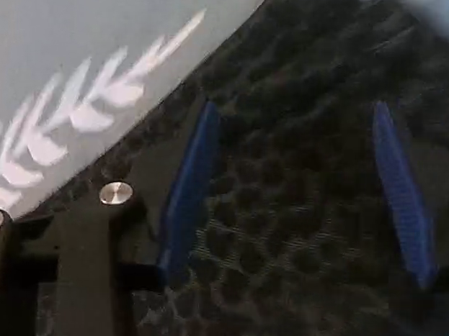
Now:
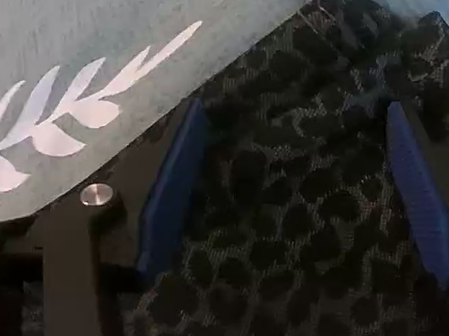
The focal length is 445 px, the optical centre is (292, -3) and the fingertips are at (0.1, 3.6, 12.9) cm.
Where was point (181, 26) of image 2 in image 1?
[189, 16]
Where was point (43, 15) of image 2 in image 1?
[73, 17]
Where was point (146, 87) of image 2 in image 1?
[162, 69]
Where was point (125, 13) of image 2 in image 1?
[142, 8]
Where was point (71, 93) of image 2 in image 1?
[102, 78]
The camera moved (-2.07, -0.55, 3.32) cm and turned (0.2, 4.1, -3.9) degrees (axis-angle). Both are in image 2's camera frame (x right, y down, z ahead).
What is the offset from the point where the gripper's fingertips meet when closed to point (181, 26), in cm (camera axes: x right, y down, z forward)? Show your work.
Match in image 1: (189, 16)
Lens distortion: small
With the camera's turn undone = (189, 16) rotated by (-0.2, -4.1, 3.9) degrees = (154, 10)
Shift in x = 154 - 181 = -27 px
Pixels from centre = 154 - 292 = -138 px
Depth = (focal length · move right - pixels from centre · move ahead) / shift = (445 · (-2.07) - (-138) · 3.32) / (-27) = (-921.15 - (-458.16)) / (-27) = -462.99 / (-27) = 17.1 cm
Right of the camera ≈ -4.4 cm
Down from the camera ≈ 1.2 cm
From the fingertips = (right, down, depth) - fingertips = (-4.4, 1.2, 17.1) - (0.1, 3.6, 12.9) = (-4.5, -2.4, 4.2) cm
Between the fingers? no
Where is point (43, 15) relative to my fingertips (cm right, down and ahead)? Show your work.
Match in image 1: (73, 17)
Lens distortion: too large to triangulate
Depth by eye ≈ 20.2 cm
Right of the camera ≈ -12.7 cm
Down from the camera ≈ 0.9 cm
From the fingertips = (right, down, depth) - fingertips = (-12.7, 0.9, 20.2) - (0.1, 3.6, 12.9) = (-12.8, -2.7, 7.3) cm
Between the fingers? no
